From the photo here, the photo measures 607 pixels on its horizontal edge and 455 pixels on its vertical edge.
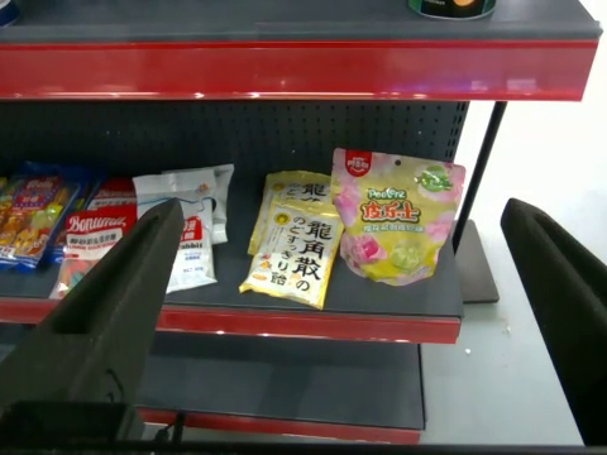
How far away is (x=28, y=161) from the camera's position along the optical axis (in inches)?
33.09

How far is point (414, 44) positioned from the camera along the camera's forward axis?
27.9 centimetres

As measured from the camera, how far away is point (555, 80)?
28.2 cm

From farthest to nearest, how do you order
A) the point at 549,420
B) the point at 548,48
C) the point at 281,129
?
the point at 549,420
the point at 281,129
the point at 548,48

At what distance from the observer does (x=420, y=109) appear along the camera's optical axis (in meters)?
0.677

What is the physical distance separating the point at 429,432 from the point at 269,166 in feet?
2.301

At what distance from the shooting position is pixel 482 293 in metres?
1.163

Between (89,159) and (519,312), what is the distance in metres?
1.114

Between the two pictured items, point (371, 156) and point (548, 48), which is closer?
point (548, 48)

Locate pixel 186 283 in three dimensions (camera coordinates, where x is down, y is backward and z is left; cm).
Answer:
(8.8, -64.3, 18.0)

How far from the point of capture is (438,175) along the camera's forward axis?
0.519 m

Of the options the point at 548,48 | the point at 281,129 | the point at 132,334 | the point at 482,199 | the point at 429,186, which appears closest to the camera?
the point at 132,334

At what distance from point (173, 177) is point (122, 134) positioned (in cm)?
14.2

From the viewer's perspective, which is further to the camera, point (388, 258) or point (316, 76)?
point (388, 258)

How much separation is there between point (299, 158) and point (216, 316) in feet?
1.075

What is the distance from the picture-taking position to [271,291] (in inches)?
24.37

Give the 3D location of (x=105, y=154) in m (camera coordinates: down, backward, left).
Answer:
(-0.141, -0.811, 0.385)

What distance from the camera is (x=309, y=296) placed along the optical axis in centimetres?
61.3

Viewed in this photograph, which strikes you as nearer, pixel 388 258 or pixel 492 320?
pixel 388 258

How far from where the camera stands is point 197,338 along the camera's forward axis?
102.5cm

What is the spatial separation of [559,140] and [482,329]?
0.900m

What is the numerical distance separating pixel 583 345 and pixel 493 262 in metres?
1.253

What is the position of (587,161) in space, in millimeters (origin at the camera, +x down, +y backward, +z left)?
(-242, -1486, -1035)
